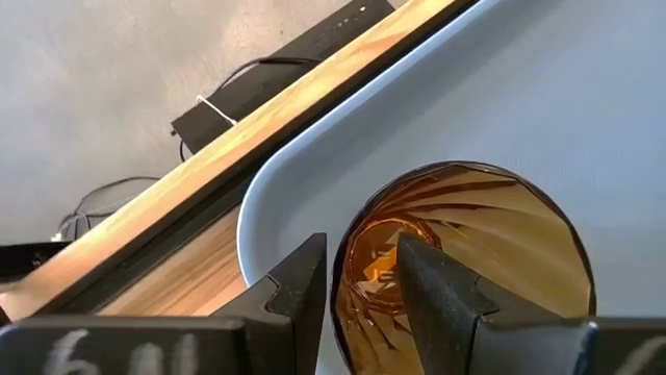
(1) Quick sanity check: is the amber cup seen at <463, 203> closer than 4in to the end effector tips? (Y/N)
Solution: Y
